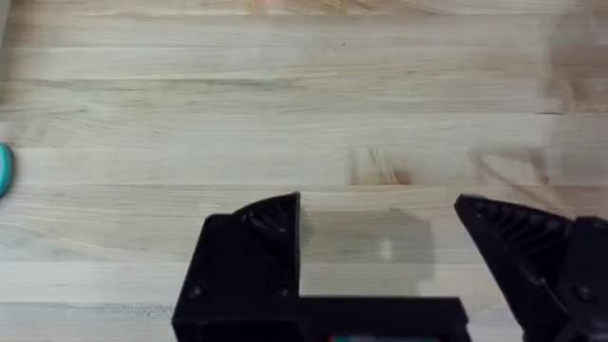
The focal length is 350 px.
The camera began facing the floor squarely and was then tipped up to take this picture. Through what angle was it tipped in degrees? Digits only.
11
